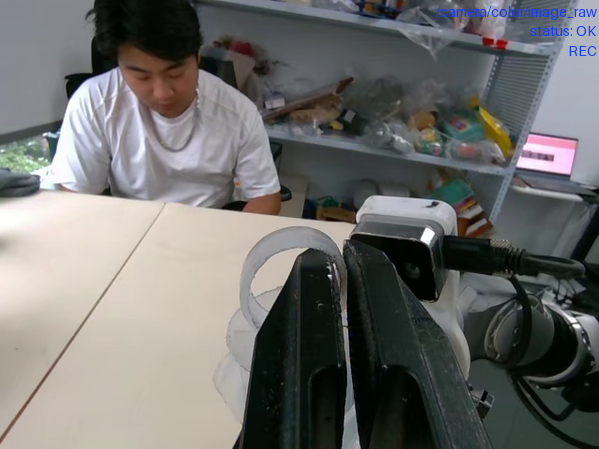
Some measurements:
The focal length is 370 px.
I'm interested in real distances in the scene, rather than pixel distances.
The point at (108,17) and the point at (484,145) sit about 1.35 m from each other.
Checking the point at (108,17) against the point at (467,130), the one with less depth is the point at (108,17).
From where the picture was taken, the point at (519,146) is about 1.43 m away.
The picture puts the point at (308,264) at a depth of 0.08 m.
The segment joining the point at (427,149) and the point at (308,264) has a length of 1.56 m.
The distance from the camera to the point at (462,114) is 1.54 m.
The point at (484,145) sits 1.46 m from the camera.
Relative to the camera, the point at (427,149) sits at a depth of 1.51 m.
